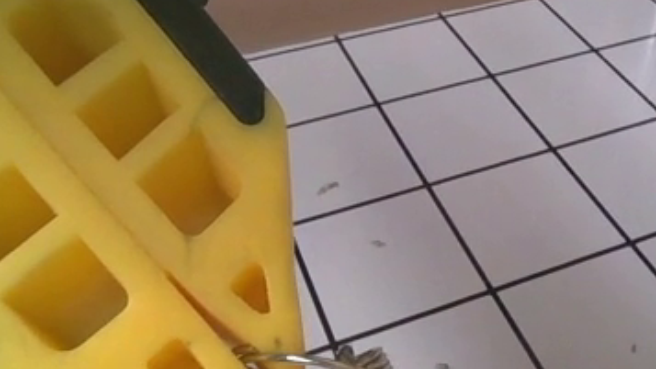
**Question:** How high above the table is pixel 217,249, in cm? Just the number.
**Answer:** 28.1

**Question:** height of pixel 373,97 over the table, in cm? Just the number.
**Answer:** 0.0

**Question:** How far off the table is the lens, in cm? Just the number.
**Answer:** 34.9

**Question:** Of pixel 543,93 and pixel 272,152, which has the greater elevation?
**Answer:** pixel 272,152

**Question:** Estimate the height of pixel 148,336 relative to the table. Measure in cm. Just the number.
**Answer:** 27.7

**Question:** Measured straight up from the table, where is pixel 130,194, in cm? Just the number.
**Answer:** 28.8

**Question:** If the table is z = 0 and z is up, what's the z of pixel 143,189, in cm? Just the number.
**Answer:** 28.7

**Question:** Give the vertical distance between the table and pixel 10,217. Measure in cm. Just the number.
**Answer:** 28.6

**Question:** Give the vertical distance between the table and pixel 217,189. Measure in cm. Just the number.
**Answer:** 28.0

